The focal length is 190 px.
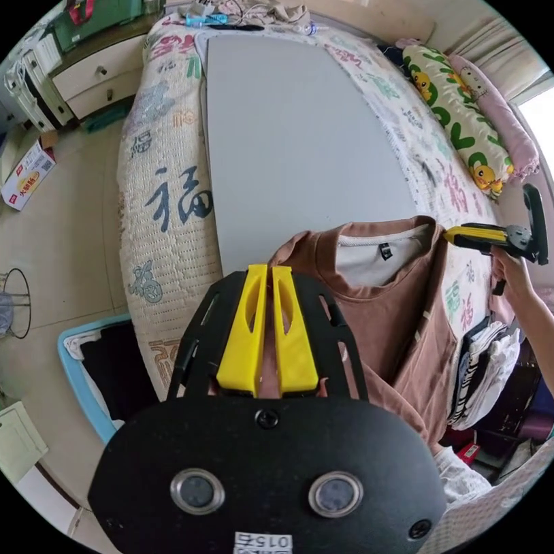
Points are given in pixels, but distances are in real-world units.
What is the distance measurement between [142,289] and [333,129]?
1.642ft

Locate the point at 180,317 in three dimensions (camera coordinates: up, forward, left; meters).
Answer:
(-0.061, 0.262, 0.144)

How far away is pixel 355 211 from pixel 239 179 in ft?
0.72

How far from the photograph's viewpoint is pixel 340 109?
37.0cm

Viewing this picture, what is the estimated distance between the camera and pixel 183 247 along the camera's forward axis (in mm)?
271

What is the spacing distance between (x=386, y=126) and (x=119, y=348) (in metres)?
0.95

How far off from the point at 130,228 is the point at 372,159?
521 mm

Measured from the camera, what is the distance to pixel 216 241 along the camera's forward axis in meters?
0.28

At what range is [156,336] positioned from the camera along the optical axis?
256mm

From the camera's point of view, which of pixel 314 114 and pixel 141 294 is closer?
pixel 141 294

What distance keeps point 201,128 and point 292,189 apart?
0.721ft

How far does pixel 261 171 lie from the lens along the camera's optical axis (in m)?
0.29

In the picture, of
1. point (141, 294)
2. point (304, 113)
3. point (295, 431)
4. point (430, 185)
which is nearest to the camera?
point (295, 431)

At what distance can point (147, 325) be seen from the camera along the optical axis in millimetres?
257

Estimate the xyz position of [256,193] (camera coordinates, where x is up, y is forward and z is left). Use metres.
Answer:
(0.134, 0.289, 0.033)

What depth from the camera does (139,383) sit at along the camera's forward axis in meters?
0.36

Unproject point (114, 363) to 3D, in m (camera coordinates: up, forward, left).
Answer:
(-0.214, 0.338, 0.396)

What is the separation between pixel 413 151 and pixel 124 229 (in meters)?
0.79

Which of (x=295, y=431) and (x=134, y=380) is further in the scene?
(x=134, y=380)

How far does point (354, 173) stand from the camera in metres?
0.35

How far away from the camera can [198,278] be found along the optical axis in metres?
0.27

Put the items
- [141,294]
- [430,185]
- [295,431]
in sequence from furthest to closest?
[430,185] → [141,294] → [295,431]

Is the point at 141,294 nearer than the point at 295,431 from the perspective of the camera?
No
